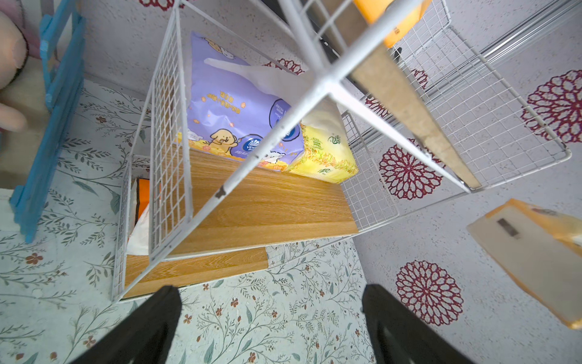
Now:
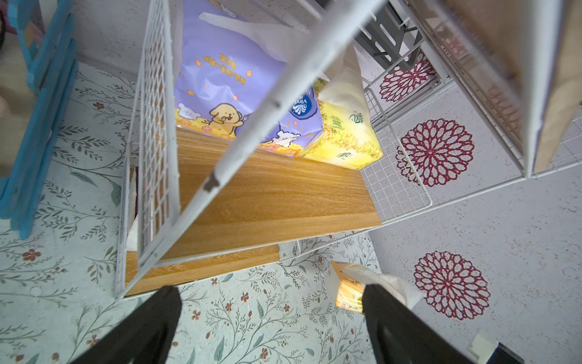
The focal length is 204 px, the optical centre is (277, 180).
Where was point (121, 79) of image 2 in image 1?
[122, 95]
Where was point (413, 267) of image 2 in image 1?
[395, 276]
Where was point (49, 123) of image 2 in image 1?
[57, 136]
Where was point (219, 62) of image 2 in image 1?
[219, 98]
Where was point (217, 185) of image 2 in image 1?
[224, 194]
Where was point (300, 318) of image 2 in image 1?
[287, 324]
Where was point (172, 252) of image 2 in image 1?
[178, 249]
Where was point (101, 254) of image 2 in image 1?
[100, 259]
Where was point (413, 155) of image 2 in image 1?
[394, 170]
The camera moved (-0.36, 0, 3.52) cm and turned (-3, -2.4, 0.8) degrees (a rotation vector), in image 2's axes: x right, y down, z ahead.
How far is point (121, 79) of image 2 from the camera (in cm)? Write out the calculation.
Same point in image 1: (122, 95)
Lens distortion: small, but non-square pixels can throw off triangulation
Estimated depth ≈ 41.9 cm
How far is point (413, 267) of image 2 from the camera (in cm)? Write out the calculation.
Same point in image 1: (395, 276)
Lens distortion: small
Without the rotation = (395, 276) rotated by (3, 2.4, -0.8) degrees = (405, 264)
Parallax in x = 405 − 413 = -8 px, too small to triangulate
Estimated depth ≈ 68.6 cm
